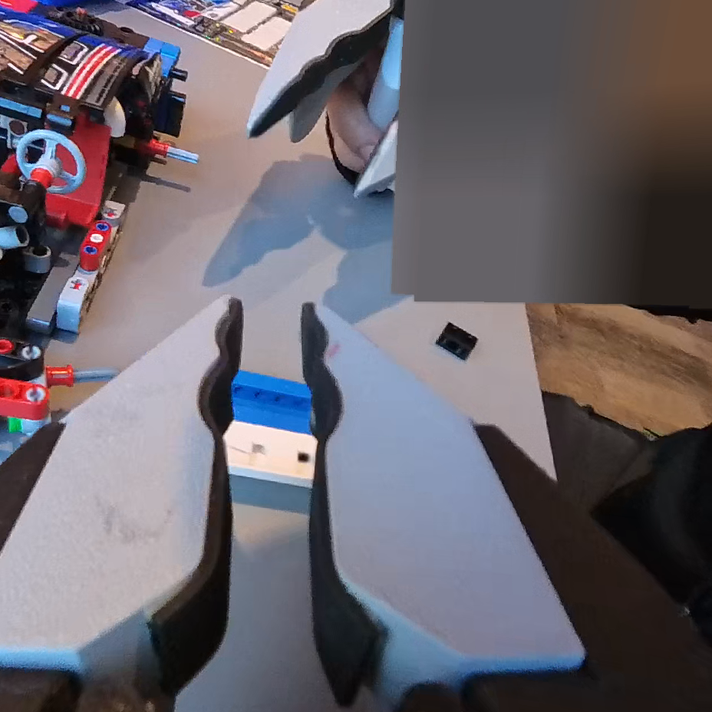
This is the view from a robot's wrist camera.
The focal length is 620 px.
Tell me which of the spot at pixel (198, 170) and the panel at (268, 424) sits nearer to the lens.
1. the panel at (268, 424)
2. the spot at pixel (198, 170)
1

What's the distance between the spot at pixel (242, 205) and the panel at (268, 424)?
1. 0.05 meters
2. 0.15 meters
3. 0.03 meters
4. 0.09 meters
2

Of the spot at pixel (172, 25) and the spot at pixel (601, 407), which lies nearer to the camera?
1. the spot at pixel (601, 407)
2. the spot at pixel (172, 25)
2

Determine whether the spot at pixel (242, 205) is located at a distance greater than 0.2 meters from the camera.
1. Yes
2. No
1

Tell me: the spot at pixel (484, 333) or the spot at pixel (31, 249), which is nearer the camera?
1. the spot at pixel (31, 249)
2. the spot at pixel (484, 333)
1

